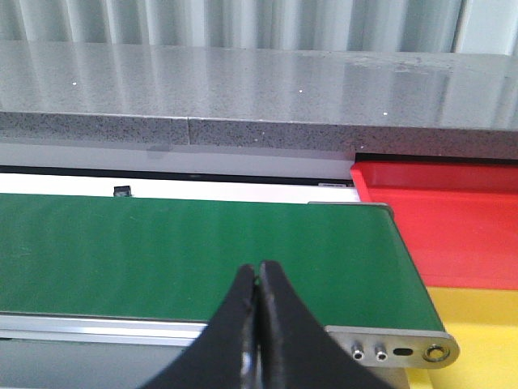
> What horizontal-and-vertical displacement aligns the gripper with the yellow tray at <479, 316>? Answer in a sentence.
You point straight at the yellow tray at <479, 316> after moving 0.180 m to the right and 0.148 m down.
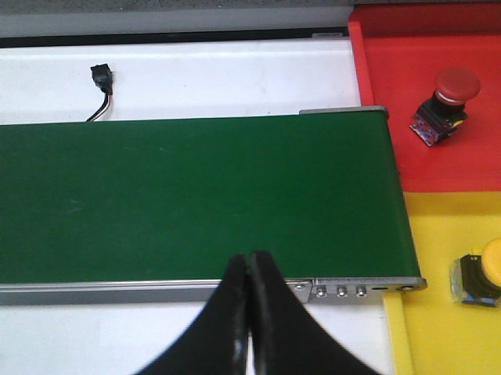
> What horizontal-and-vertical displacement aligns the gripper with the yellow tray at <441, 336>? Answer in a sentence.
You point straight at the yellow tray at <441, 336> after moving 0.152 m to the right and 0.160 m down.
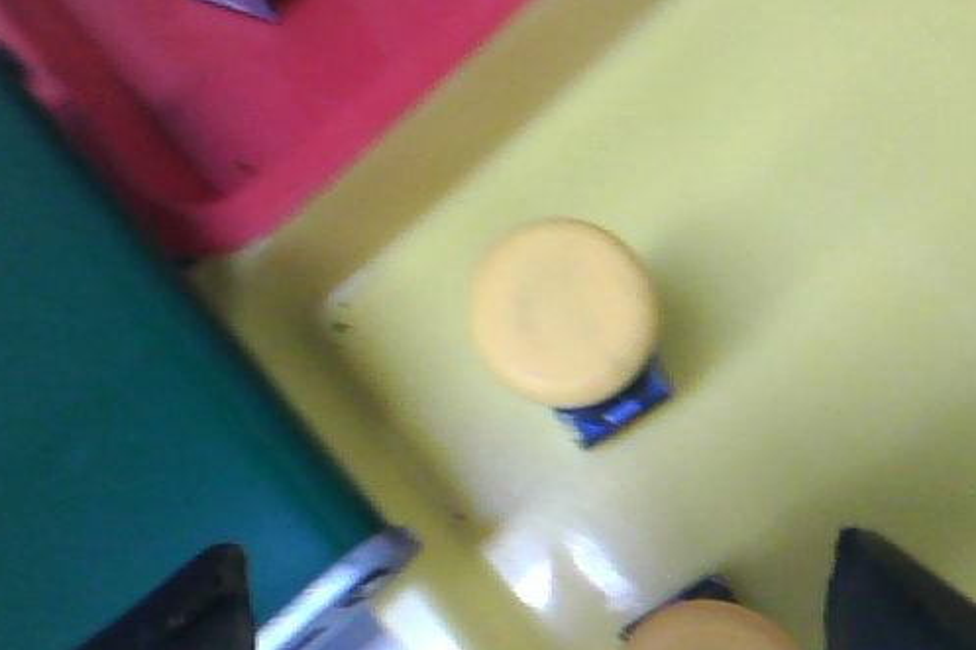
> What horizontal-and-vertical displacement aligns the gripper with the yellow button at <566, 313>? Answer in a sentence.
You point straight at the yellow button at <566, 313> after moving 0.003 m to the right and 0.010 m up.
